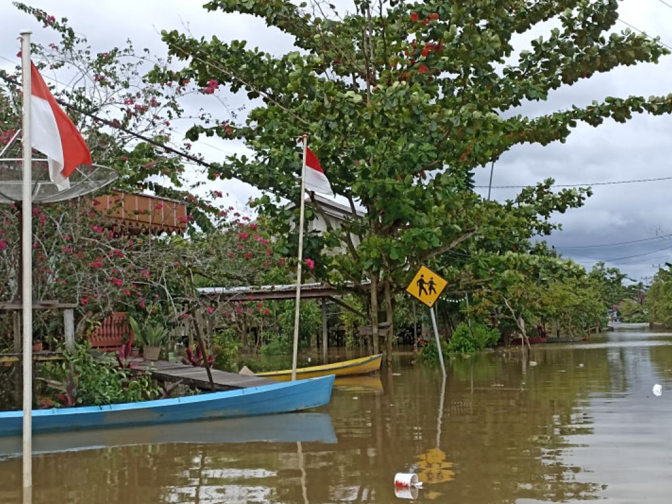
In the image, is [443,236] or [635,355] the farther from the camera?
[635,355]

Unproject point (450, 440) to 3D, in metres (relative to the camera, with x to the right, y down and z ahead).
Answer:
(1.45, 2.38, 9.64)

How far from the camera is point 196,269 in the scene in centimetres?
1545

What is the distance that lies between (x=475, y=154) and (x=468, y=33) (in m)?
2.46

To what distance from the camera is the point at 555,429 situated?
1020 centimetres

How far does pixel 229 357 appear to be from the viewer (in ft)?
72.7

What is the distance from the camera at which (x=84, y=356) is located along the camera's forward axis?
40.0 feet

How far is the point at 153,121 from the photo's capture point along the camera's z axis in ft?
49.8

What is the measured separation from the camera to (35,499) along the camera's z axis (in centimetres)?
725

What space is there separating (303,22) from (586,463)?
44.3 feet

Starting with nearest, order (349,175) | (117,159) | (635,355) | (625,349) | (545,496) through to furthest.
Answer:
(545,496) < (117,159) < (349,175) < (635,355) < (625,349)

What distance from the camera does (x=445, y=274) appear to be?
2079 cm

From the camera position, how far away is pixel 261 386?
41.0 feet

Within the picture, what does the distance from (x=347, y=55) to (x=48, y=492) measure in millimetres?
13228

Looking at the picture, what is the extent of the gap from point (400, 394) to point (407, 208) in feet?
13.1

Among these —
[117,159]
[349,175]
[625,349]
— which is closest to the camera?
[117,159]

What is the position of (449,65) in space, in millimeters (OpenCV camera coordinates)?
(2529, -4142, 16919)

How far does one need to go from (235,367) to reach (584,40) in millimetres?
12887

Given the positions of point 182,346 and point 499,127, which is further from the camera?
point 182,346

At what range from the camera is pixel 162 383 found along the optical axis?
1412 centimetres

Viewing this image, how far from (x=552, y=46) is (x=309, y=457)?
488 inches

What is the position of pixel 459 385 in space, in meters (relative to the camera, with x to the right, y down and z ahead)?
(2.77, 2.99, 17.12)
